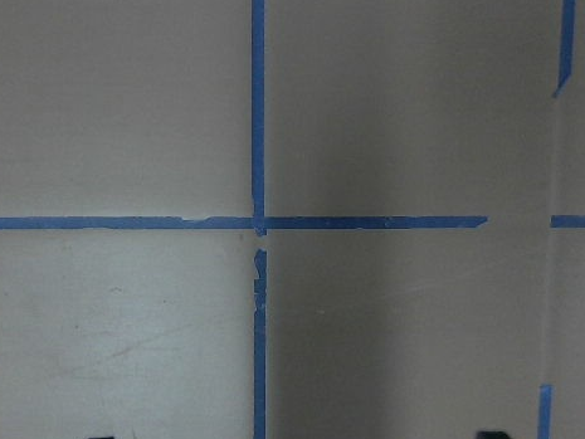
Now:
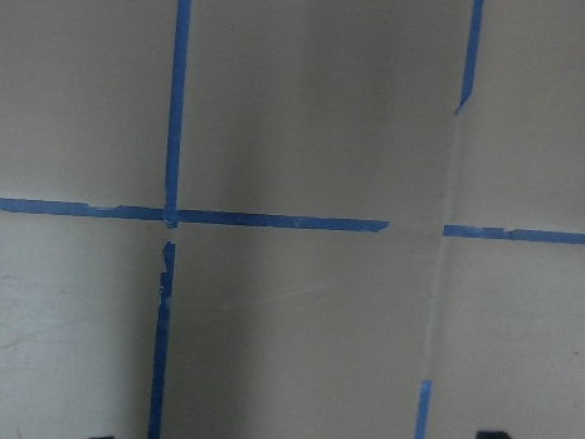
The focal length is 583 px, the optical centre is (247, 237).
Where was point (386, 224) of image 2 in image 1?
[485, 219]
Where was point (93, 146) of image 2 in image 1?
[184, 163]
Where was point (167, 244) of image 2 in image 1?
[259, 252]
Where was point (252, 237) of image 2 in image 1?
[342, 240]
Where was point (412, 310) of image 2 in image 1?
[521, 308]
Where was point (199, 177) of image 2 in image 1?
[285, 185]
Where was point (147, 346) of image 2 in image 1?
[246, 352]
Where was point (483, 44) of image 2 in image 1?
[581, 19]
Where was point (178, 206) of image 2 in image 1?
[266, 214]
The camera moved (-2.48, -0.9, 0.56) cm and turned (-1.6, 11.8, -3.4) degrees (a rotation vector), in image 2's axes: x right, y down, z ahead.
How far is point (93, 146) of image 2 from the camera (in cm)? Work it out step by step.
Same point in image 1: (184, 163)
Lens distortion: small
With the camera's turn undone = (184, 163) rotated by (1.6, -11.8, 3.4) degrees = (63, 135)
Shift in x = 63 − 93 = -30 px
Pixels from centre = 63 − 247 = -184 px
Depth = (focal length × move right − pixels from centre × move ahead) / shift = (583 × (-2.48) − (-184) × 0.56) / (-30) = (-1445.84 − (-103.04)) / (-30) = -1342.8 / (-30) = 44.8 cm
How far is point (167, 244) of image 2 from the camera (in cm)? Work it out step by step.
Same point in image 1: (259, 252)
Lens distortion: small
With the camera's turn undone = (259, 252) rotated by (1.6, -11.8, 3.4) degrees = (137, 233)
Shift in x = 137 − 167 = -30 px
Pixels from centre = 137 − 247 = -110 px
Depth = (focal length × move right − pixels from centre × move ahead) / shift = (583 × (-2.48) − (-110) × 0.56) / (-30) = (-1445.84 − (-61.6)) / (-30) = -1384.24 / (-30) = 46.1 cm
